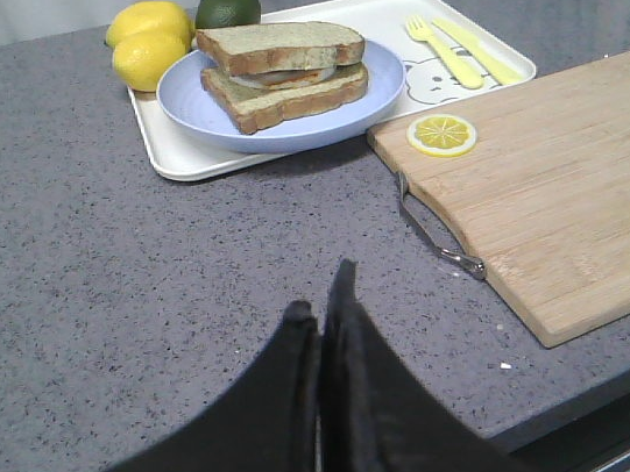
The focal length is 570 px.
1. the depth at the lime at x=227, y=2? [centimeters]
59 cm
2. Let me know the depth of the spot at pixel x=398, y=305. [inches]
15 in
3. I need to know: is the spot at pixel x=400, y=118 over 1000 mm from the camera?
no
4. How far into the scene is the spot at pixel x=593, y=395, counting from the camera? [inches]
13 in
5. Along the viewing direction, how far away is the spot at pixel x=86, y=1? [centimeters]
69 cm
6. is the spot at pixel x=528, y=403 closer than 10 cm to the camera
no
